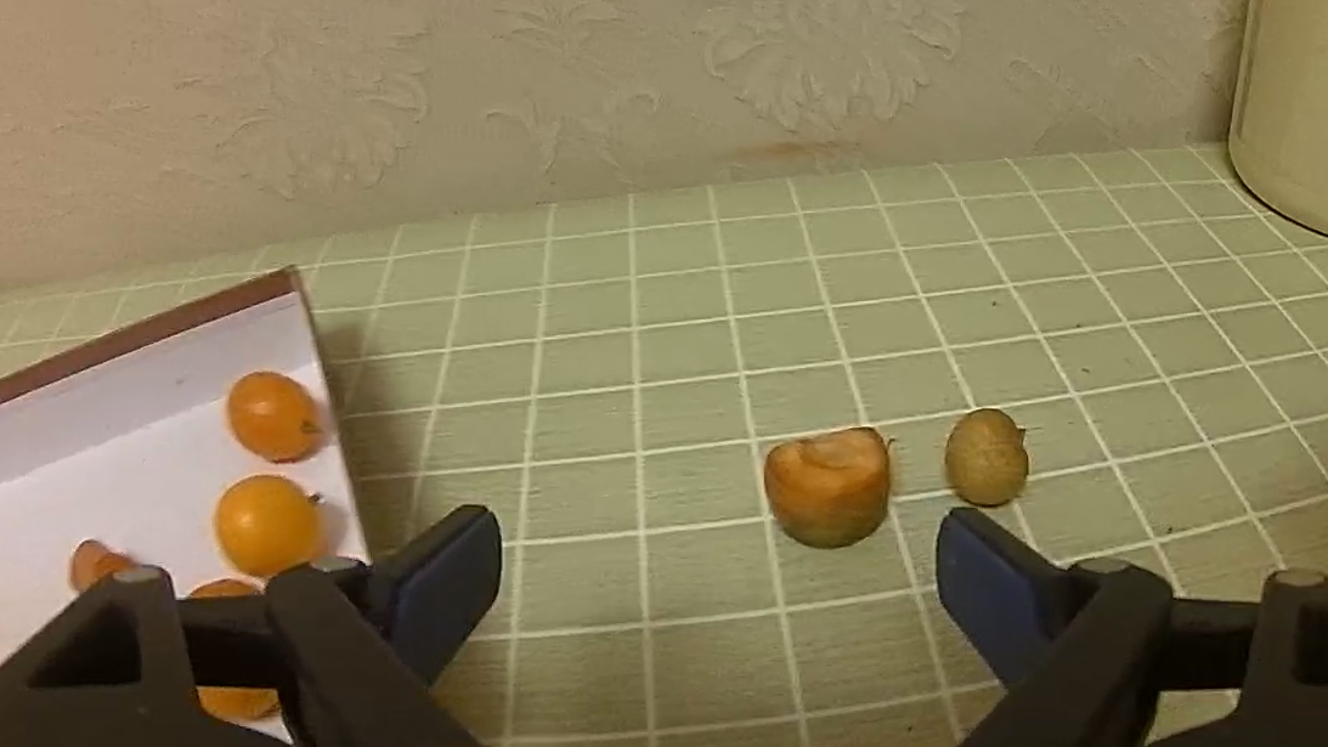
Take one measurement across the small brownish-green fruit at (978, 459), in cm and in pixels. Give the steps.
True span ~ 2.5 cm
Opposite edges: (944, 465), (1027, 451)
Apparent span = sqrt((1027 - 944)**2 + (465 - 451)**2) = 84 px
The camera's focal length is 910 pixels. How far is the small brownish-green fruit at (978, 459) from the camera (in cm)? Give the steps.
Depth = focal length * true span / apparent span = 910 * 2.5 / 84 = 27.1 cm
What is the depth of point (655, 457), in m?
0.295
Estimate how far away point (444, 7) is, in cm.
40.1
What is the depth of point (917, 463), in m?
0.284
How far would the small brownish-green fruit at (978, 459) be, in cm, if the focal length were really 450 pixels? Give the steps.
Depth = focal length * true span / apparent span = 450 * 2.5 / 84 = 13.4 cm
